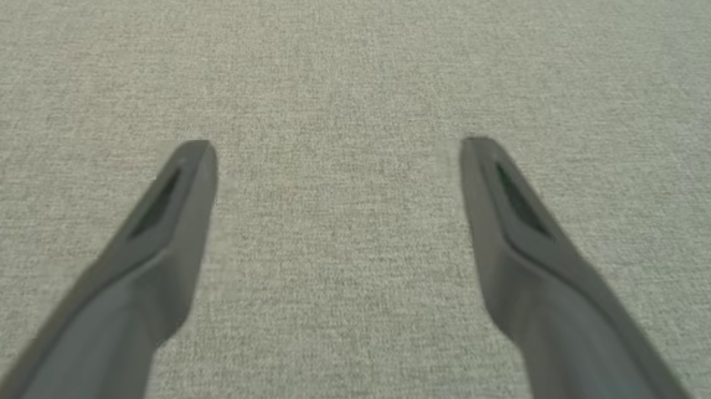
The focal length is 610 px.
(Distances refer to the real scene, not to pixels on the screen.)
measured distance the point at (381, 309) to the point at (19, 109): 17.5 cm
closer to viewer the point at (300, 281) vs the point at (35, 143): the point at (300, 281)
the point at (300, 281) to the point at (411, 119) straight line: 9.4 cm
